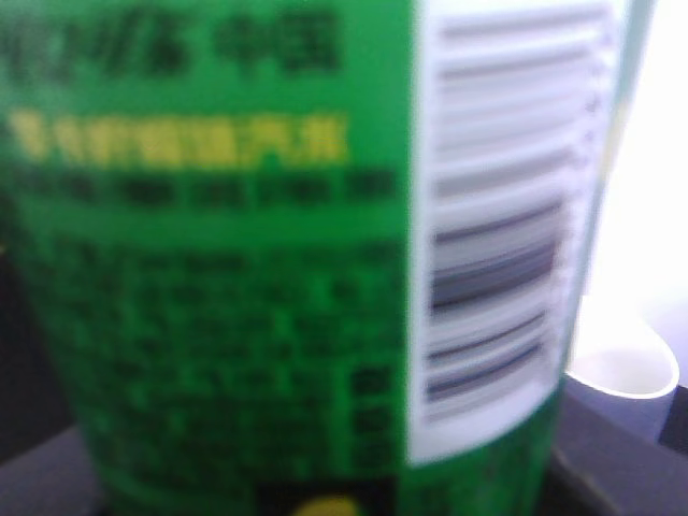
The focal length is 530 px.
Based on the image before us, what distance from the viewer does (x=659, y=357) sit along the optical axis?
245 mm

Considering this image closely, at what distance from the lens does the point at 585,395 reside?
0.739 ft

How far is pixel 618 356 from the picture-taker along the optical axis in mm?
257

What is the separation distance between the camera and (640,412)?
21.8cm

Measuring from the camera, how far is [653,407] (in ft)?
0.717

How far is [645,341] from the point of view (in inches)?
10.01

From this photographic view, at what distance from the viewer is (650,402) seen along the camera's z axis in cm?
21.7
